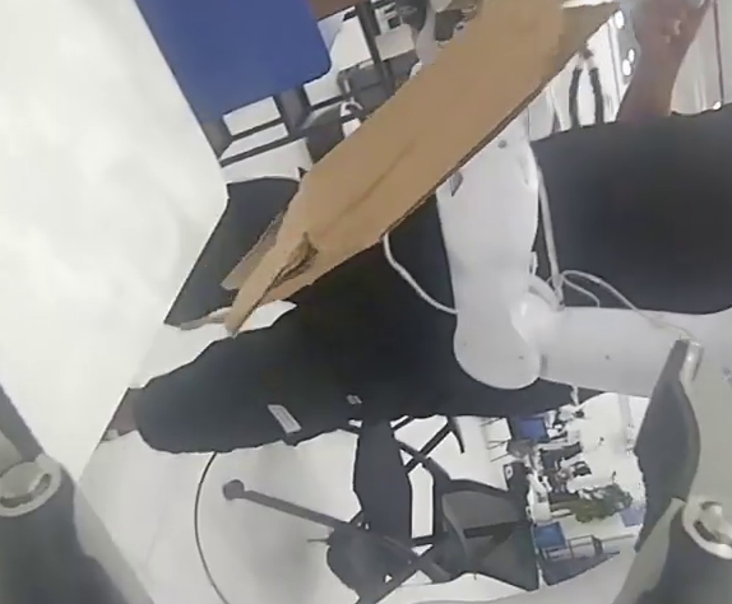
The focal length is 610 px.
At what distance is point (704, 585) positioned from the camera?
6.9 cm

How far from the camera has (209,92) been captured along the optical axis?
0.727 meters

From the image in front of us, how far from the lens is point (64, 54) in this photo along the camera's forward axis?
1.594 ft

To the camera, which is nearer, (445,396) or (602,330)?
(602,330)

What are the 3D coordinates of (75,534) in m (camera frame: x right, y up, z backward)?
(-0.035, -0.028, -0.071)

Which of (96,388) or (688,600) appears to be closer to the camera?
(688,600)

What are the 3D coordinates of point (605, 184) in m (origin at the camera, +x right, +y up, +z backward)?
(0.310, 0.153, -0.792)

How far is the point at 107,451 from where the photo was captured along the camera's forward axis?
1.352m

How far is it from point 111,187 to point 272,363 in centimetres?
50.1

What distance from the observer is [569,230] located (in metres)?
0.796

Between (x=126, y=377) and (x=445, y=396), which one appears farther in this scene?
(x=445, y=396)

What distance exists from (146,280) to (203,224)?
14.4 centimetres

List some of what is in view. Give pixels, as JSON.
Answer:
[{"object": "carton", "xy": [418, 134]}]

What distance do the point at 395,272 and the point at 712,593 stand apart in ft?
2.697

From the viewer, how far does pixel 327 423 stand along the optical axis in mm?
981

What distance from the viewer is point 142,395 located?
116.3cm

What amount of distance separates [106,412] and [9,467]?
36.4 centimetres

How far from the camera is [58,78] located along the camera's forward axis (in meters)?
0.471
